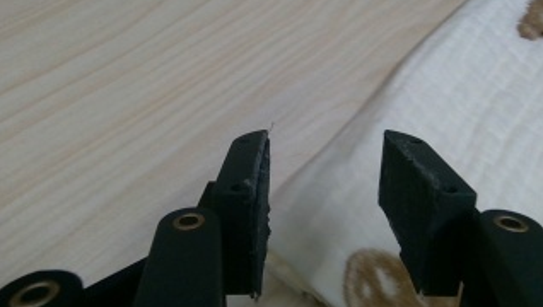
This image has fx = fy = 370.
How far are the surface at [28, 171] and the surface at [386, 280] from each other?
Options: 30.3 centimeters | 15.1 centimeters
Answer:
15.1 centimeters
Which is nearest the camera out of the surface at [414, 256] and the surface at [21, 101]?
Options: the surface at [21, 101] | the surface at [414, 256]
Answer:
the surface at [414, 256]
Between the surface at [192, 113] and the surface at [192, 110], how far is it? Give it in cm.
Answer:
0.2 centimeters
How much distance separates the camera from the surface at [28, 171]?
Options: 24.3 centimeters | 16.0 centimeters | 10.5 centimeters | 7.0 centimeters
Answer:
16.0 centimeters
Which is more close to camera, the surface at [386, 280] or the surface at [192, 110]?
Options: the surface at [192, 110] | the surface at [386, 280]
Answer:
the surface at [386, 280]
Is the surface at [497, 70] less than 8 centimeters out from the lens?
Options: Yes | No
Answer:
No
